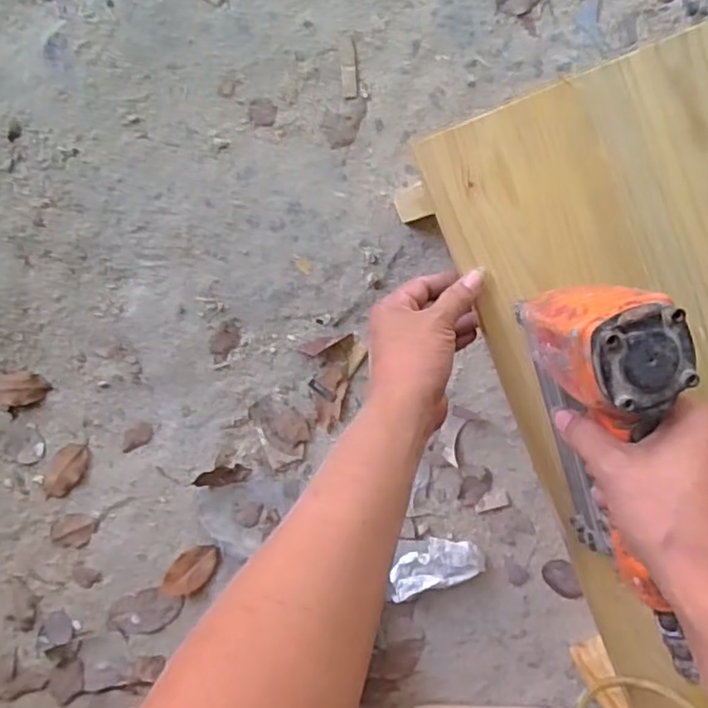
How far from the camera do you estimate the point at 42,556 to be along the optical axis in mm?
936

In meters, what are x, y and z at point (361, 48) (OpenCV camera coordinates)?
(0.010, -0.407, 0.846)

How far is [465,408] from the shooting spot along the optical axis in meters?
0.929

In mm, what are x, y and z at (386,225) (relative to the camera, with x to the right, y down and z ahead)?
(45, -177, 881)

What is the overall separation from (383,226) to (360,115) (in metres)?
0.152

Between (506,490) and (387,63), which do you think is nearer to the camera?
(387,63)

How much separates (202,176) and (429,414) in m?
0.574

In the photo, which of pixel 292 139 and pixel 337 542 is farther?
pixel 292 139

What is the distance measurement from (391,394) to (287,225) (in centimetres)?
52.6

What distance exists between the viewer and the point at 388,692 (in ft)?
3.214

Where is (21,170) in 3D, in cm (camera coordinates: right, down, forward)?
(-43.2, -23.9, 83.7)

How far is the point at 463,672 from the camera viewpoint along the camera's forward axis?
3.286 feet

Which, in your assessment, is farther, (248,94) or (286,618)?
(248,94)

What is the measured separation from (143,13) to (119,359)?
45.5 centimetres

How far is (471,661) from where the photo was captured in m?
0.999

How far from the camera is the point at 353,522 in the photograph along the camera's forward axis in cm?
33.0

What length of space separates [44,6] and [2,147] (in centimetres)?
18.7

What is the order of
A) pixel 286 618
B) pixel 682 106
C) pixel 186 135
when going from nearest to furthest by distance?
pixel 286 618 < pixel 682 106 < pixel 186 135

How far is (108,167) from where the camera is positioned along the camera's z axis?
33.12 inches

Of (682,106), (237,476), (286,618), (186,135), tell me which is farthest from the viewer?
(237,476)

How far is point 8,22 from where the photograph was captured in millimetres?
812

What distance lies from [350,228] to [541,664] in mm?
731

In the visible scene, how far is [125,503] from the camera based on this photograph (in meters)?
0.933
